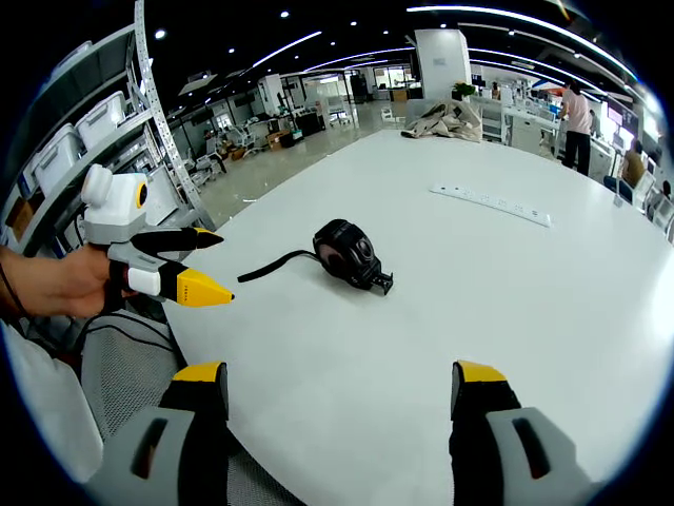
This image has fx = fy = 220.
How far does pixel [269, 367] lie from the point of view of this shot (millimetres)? ~248 millimetres
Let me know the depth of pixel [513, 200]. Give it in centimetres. ~38.9 centimetres
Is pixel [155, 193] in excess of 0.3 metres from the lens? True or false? true
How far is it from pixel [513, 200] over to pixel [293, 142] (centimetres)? ~451.5 centimetres
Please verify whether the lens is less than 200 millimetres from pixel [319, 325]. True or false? false
